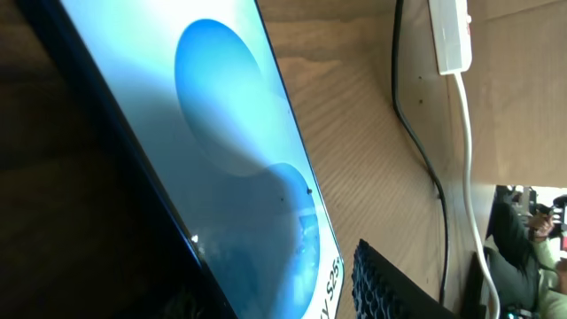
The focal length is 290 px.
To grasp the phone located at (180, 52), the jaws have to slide left.
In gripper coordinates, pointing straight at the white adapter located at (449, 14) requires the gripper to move up.
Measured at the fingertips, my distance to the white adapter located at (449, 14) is 30.7 cm.
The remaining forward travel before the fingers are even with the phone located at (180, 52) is 1.2 cm.
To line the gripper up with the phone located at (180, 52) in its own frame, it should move 2.8 cm left and 6.4 cm up.
